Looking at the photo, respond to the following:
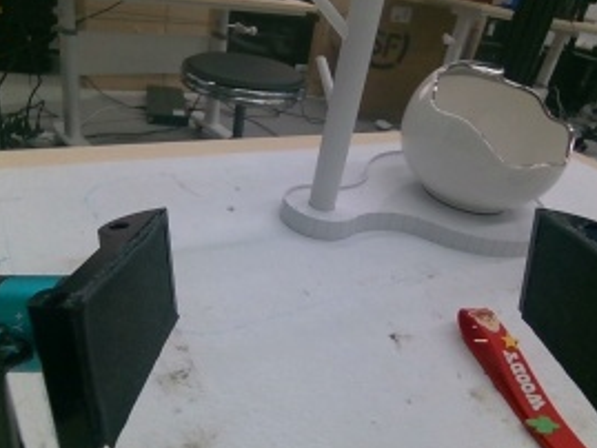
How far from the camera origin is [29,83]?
2.32 m

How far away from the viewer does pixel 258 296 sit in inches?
10.93

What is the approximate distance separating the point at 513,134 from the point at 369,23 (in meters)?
0.20

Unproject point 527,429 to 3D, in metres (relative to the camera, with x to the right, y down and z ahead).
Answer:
(0.110, 0.099, 0.226)

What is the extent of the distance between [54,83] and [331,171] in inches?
96.32

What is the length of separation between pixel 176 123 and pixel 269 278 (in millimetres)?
2011

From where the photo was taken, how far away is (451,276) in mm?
335

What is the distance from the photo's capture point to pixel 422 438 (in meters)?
0.21

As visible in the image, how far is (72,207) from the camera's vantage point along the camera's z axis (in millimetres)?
322

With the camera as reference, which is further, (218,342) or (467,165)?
(467,165)

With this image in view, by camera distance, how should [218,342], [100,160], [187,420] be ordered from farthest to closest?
[100,160], [218,342], [187,420]

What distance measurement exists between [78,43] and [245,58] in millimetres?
718

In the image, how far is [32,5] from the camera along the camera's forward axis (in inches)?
86.78

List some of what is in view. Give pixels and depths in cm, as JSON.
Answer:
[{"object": "red strap", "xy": [527, 400], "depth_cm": 23.3}]

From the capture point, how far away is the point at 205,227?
0.33m

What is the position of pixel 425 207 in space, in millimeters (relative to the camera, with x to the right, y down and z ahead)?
(103, -13, 391)

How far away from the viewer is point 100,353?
7.0 cm

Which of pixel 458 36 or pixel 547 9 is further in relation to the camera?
pixel 458 36
